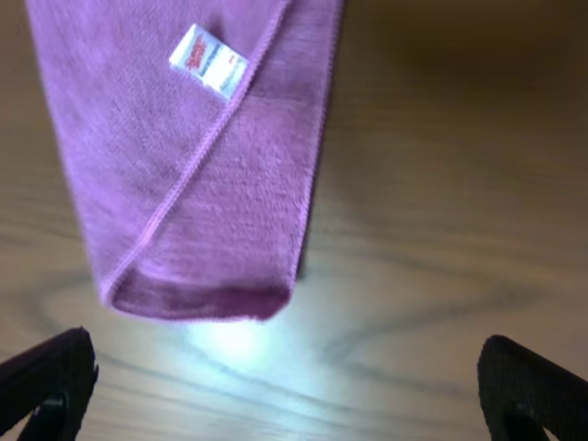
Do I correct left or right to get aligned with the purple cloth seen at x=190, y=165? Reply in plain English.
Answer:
With the gripper as reference, the purple cloth seen at x=190, y=165 sits to the left.
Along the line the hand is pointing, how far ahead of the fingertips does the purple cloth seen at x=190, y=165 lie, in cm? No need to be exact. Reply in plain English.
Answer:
The forward offset of the purple cloth seen at x=190, y=165 from the gripper's fingertips along the tool axis is 12 cm.
